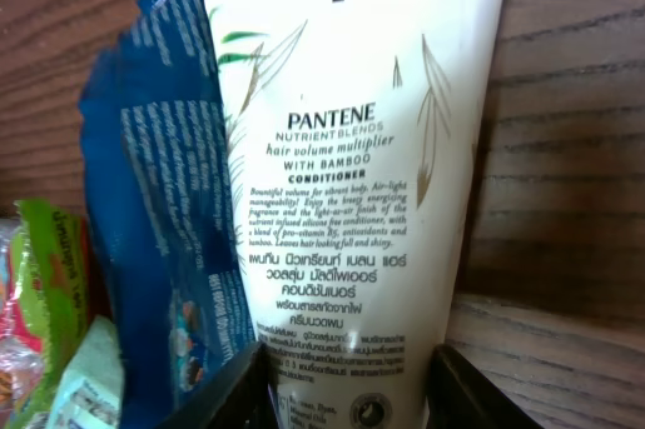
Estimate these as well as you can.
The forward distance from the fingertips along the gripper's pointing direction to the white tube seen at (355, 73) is 1.7 cm.
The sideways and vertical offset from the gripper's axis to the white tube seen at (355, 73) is 0.2 cm to the right and 6.3 cm up.
